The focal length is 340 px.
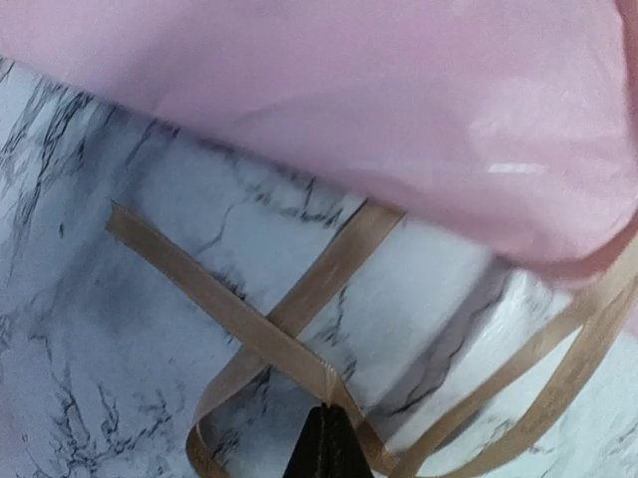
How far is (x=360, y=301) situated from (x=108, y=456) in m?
0.137

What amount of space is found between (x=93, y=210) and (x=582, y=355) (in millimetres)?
175

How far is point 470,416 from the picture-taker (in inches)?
3.57

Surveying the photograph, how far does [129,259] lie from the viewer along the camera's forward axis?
3.92 inches

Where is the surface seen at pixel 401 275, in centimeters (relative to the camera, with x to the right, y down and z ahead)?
(2.1, 0.8, 9.0)

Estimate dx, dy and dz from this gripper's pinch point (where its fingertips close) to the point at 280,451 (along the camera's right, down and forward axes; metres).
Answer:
(-0.016, 0.017, 0.006)

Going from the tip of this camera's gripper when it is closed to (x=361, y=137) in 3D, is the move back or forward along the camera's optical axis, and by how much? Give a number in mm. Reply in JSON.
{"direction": "back", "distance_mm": 25}

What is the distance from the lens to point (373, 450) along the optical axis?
0.093m

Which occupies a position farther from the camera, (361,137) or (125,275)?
(125,275)

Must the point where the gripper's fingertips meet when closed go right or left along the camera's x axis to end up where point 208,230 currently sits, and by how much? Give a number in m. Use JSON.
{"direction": "left", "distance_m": 0.035}

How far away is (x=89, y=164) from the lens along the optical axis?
99 mm

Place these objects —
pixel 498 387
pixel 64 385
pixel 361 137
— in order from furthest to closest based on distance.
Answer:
pixel 64 385, pixel 498 387, pixel 361 137

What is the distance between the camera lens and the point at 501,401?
0.089 metres

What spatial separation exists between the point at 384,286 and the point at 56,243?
0.405 ft

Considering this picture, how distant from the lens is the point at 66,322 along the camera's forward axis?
0.106 meters

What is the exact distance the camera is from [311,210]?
0.300 ft

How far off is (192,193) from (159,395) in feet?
0.238

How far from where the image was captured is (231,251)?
9.5 centimetres

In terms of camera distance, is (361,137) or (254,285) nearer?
(361,137)

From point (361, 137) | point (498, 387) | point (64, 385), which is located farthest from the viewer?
point (64, 385)

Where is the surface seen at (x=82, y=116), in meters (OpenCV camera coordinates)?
(-0.092, -0.049, 0.098)

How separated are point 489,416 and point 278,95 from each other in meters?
0.111

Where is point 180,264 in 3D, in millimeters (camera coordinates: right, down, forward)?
(-44, 6, 97)

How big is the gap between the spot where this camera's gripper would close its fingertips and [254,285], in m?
0.047

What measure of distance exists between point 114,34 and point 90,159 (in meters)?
0.046

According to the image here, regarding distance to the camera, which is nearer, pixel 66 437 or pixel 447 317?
pixel 447 317

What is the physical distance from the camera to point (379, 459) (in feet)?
0.307
